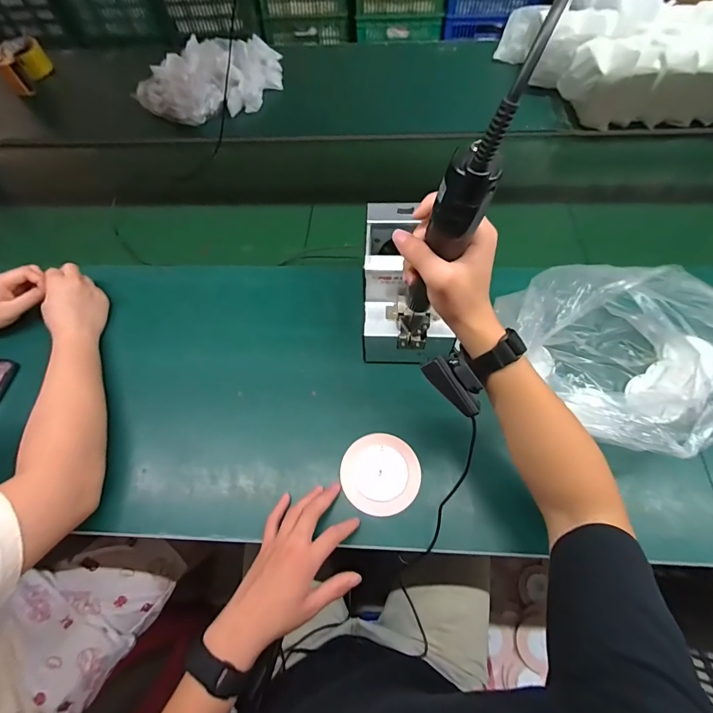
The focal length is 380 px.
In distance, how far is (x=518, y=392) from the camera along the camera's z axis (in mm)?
379

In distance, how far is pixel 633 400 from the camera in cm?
50.2

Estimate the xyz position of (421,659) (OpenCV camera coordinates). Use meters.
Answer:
(0.091, 0.425, 0.532)

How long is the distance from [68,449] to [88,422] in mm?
43

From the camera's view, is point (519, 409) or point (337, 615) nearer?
point (519, 409)

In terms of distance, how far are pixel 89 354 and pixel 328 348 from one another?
36.3 centimetres

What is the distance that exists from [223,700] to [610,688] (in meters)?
0.322

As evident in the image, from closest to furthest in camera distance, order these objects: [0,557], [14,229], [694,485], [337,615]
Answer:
[0,557]
[694,485]
[337,615]
[14,229]

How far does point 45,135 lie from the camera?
108.2cm

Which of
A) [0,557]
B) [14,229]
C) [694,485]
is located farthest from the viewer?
[14,229]

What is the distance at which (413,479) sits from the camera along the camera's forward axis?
0.486 metres

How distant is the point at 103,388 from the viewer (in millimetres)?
558

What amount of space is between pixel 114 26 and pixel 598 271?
8.370 feet

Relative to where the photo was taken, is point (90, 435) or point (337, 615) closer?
point (90, 435)

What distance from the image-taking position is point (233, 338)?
600 mm

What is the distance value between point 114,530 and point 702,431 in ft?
2.316

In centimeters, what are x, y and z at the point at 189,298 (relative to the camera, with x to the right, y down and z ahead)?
(-27.3, -9.5, 62.1)

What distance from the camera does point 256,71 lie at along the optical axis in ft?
3.031

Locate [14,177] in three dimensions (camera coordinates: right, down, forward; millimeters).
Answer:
(-867, -454, 961)

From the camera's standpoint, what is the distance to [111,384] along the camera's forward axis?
1.896 ft

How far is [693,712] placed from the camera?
22.3 cm

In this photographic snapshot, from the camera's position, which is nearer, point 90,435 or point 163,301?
point 90,435

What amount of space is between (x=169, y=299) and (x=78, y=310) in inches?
5.19
